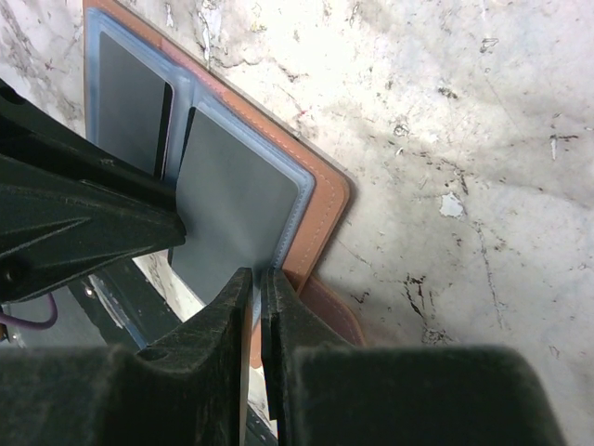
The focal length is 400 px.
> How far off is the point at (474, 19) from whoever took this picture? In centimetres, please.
8.6 cm or so.
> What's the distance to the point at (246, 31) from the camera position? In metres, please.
Roughly 0.129 m.
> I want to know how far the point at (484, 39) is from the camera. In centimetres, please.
The camera is 8.6 cm from the point at (484, 39).
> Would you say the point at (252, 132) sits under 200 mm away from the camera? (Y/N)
Y
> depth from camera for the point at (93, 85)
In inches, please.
About 7.6 in.
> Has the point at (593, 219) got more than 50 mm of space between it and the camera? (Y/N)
Y
